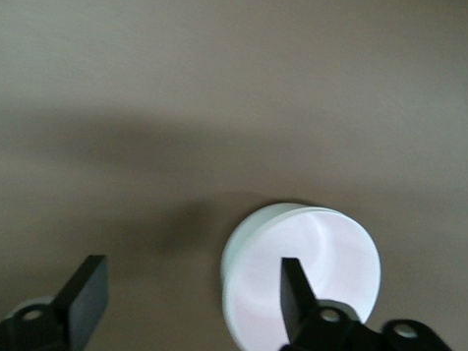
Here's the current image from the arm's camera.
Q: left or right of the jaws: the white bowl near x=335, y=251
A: I'm going with right.
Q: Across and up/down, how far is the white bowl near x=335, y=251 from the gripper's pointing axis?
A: Move 10.7 centimeters right and 5.2 centimeters down.
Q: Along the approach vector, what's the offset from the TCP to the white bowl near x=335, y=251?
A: 14.3 centimeters in the pointing direction.
